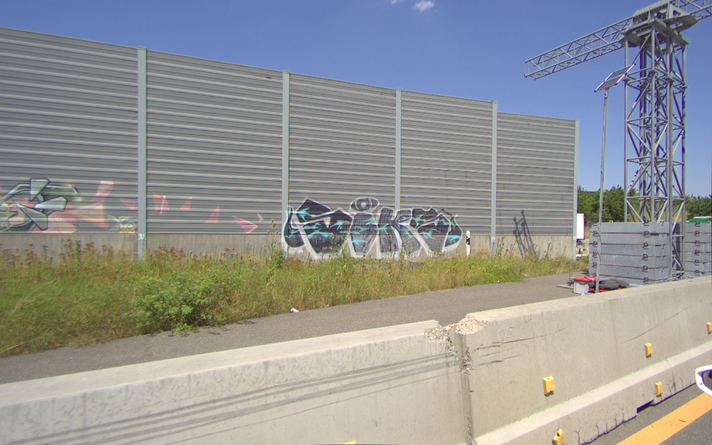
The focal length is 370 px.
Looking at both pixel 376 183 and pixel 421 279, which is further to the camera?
pixel 376 183

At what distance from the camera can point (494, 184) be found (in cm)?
1421

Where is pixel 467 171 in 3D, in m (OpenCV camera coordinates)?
(4.15, -1.95, 13.90)

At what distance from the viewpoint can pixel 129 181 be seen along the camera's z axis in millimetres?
10103

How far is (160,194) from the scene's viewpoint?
1040 centimetres

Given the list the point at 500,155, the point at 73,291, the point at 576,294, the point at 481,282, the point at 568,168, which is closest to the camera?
the point at 73,291

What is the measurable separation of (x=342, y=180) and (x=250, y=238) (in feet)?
11.5

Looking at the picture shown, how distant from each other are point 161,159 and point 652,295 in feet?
36.6

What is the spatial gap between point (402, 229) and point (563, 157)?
306 inches

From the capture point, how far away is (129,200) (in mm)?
10140

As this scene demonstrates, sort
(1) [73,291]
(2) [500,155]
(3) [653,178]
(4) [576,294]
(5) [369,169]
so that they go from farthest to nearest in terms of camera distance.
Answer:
(2) [500,155] > (5) [369,169] > (3) [653,178] > (4) [576,294] > (1) [73,291]

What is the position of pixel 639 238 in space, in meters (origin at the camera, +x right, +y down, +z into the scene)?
(6.07, 0.27, 7.89)

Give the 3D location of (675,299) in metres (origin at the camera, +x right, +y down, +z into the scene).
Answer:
(3.24, 0.73, 3.72)

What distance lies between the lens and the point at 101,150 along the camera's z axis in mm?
9885

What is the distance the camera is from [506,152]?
1434 cm

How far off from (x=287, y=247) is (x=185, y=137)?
4.32 metres

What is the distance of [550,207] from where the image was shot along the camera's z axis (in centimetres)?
1506

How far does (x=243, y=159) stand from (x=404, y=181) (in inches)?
219

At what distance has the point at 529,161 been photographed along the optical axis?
48.1 ft

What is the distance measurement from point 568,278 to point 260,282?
27.4 ft

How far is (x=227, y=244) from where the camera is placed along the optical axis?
11.1m

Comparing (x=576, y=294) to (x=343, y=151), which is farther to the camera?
(x=343, y=151)

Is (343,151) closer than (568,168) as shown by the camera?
Yes
